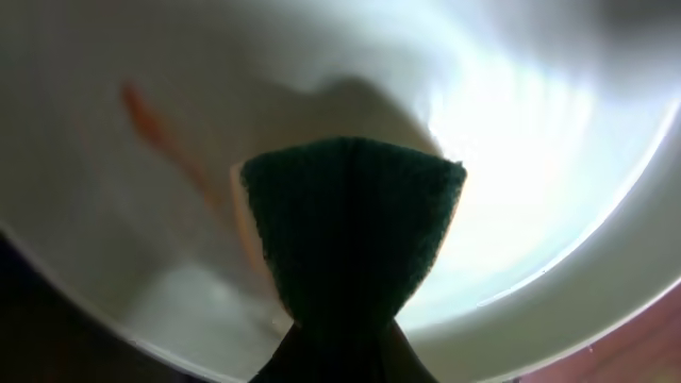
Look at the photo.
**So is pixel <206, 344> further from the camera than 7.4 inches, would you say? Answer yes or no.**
No.

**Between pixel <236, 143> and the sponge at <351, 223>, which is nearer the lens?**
the sponge at <351, 223>

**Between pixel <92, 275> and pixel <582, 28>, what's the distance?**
I'd say 5.8 inches.

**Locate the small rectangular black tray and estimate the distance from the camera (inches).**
This photo doesn't show any small rectangular black tray.

